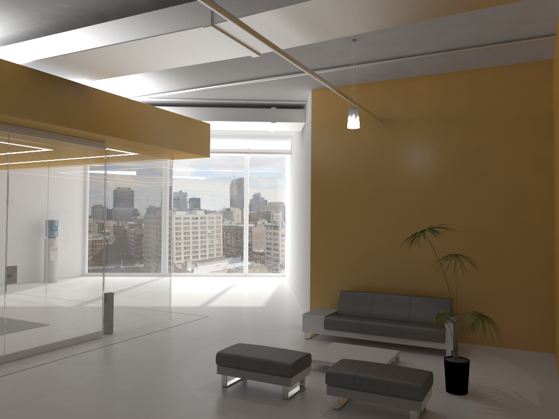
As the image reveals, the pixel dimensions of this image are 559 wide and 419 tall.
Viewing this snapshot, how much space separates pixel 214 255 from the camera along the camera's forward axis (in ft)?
56.3

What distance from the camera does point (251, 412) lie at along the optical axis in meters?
4.98

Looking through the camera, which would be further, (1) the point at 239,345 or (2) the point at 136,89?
(2) the point at 136,89

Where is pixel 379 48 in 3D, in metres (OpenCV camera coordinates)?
(1.46, -2.35, 7.04)

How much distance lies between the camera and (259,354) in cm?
561

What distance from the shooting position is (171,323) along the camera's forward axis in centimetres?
924

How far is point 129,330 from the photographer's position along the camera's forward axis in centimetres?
862

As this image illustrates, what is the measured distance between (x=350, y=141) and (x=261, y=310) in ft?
14.0

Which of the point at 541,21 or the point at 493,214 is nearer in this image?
the point at 541,21

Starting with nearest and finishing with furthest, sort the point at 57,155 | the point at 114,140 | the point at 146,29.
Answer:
1. the point at 146,29
2. the point at 57,155
3. the point at 114,140

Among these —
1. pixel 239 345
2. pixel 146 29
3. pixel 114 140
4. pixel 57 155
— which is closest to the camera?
pixel 146 29

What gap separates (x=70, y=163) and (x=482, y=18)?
6.22 metres

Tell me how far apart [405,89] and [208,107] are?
4.19 m

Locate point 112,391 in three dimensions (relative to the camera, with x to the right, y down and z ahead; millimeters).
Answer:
(-1916, 2091, 5561)

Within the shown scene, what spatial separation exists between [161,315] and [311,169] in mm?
4061

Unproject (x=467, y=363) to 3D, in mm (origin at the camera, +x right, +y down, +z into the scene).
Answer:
(2140, 1754, 5526)

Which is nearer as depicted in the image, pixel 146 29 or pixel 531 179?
pixel 146 29

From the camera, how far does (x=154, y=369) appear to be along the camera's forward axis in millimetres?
6412

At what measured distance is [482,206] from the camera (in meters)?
7.85

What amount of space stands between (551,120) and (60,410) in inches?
303

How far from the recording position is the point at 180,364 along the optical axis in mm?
6617

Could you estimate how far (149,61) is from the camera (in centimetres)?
626

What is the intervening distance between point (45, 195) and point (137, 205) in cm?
190
